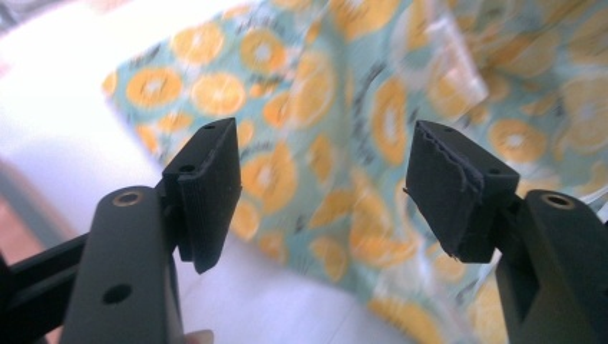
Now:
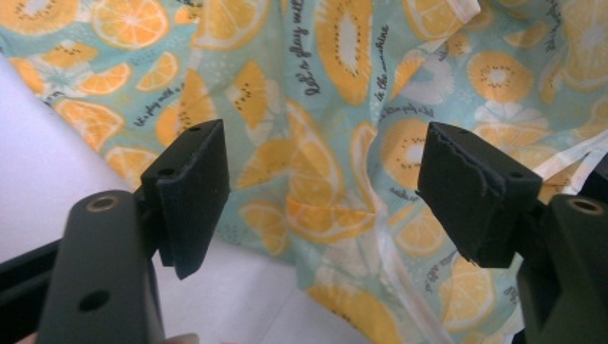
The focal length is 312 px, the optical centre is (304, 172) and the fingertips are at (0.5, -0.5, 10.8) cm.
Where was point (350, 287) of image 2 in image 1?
[400, 299]
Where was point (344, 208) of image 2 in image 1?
[393, 241]
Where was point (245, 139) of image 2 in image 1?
[317, 190]
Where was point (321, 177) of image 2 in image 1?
[374, 219]
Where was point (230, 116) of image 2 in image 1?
[306, 174]
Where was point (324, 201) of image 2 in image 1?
[378, 237]
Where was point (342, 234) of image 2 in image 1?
[392, 259]
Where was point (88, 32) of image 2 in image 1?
[187, 105]
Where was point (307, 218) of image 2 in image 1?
[365, 249]
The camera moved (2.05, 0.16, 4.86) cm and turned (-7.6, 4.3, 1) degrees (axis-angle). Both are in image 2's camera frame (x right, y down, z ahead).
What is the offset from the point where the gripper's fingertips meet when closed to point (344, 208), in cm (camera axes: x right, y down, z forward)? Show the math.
Match in image 1: (393, 241)
Lens distortion: small
With the camera's turn undone = (393, 241) rotated by (7.6, -4.3, -1) degrees = (367, 196)
Shift in x = 367 − 344 = 23 px
Pixels from centre = 367 − 304 = 63 px
Depth = (focal length × move right − pixels from centre × move ahead) ÷ shift = (312 × 2.05 − 63 × 4.86) ÷ 23 = (639.6 − 306.18) ÷ 23 = 333.42 ÷ 23 = 14.5 cm
Right of the camera = (x − centre x) × depth ÷ focal length = (344 − 304) × 14.5 ÷ 312 = 1.9 cm
Down from the camera = (y − centre y) × depth ÷ focal length = (208 − 172) × 14.5 ÷ 312 = 1.7 cm
From the fingertips = (right, down, depth) − fingertips = (1.9, 1.7, 14.5) − (0.5, -0.5, 10.8) = (1.4, 2.2, 3.7) cm
Is that point where the fingertips would close? no
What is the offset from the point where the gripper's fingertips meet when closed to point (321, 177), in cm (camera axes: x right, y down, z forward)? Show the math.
Match in image 1: (374, 219)
Lens distortion: small
With the camera's turn undone = (374, 219) rotated by (7.6, -4.3, -1) degrees = (350, 176)
Shift in x = 350 − 321 = 29 px
Pixels from centre = 350 − 304 = 46 px
Depth = (focal length × move right − pixels from centre × move ahead) ÷ shift = (312 × 2.05 − 46 × 4.86) ÷ 29 = (639.6 − 223.56) ÷ 29 = 416.04 ÷ 29 = 14.3 cm
Right of the camera = (x − centre x) × depth ÷ focal length = (321 − 304) × 14.3 ÷ 312 = 0.8 cm
Down from the camera = (y − centre y) × depth ÷ focal length = (177 − 172) × 14.3 ÷ 312 = 0.2 cm
From the fingertips = (right, down, depth) − fingertips = (0.8, 0.2, 14.3) − (0.5, -0.5, 10.8) = (0.3, 0.7, 3.5) cm
Is that point where the fingertips would close? no
